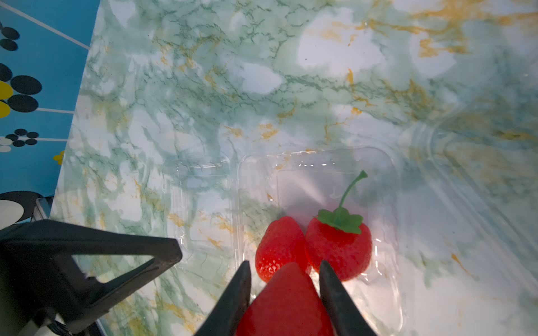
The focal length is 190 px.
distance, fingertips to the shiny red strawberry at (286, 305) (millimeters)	24
